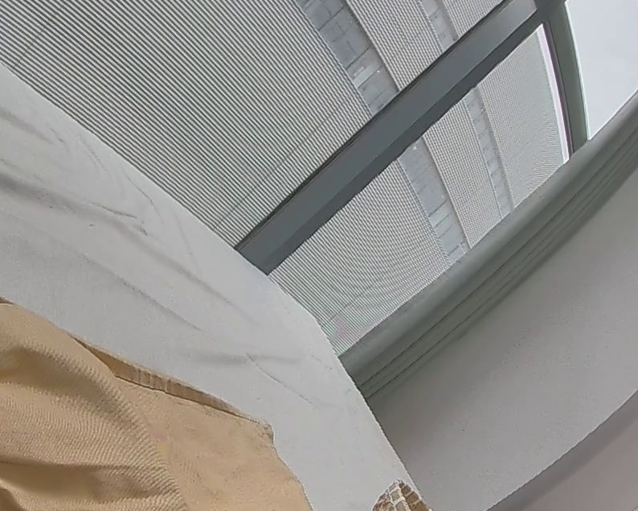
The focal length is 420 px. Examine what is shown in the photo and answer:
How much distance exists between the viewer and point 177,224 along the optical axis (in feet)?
3.028

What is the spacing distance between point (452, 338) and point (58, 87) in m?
1.959

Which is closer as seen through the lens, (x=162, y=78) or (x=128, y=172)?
(x=128, y=172)

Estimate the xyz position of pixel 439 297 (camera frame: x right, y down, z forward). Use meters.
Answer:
(0.538, 0.172, 1.897)

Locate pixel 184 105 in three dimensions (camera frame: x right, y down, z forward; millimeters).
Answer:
(-369, -452, 1166)

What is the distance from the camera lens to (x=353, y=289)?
179.2 centimetres

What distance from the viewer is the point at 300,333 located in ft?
4.013

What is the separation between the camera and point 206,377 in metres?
0.466

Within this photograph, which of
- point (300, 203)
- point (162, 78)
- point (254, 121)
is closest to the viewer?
point (162, 78)

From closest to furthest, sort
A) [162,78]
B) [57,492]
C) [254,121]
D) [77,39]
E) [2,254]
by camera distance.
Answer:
1. [57,492]
2. [2,254]
3. [77,39]
4. [162,78]
5. [254,121]

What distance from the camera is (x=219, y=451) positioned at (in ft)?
1.227

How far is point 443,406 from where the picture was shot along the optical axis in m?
1.964

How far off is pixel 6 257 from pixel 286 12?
1.168m

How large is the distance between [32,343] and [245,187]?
1.291 m

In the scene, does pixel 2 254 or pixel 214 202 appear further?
pixel 214 202

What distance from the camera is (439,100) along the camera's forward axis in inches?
58.44

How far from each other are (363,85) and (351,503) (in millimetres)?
1302

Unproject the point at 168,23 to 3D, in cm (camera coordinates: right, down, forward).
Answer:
(-36.2, -64.3, 102.7)

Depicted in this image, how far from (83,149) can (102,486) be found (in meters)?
0.791

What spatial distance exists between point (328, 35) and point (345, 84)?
0.179m

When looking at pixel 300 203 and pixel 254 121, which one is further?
pixel 300 203

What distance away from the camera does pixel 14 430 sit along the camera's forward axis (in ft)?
0.422

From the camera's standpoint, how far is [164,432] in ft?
1.037
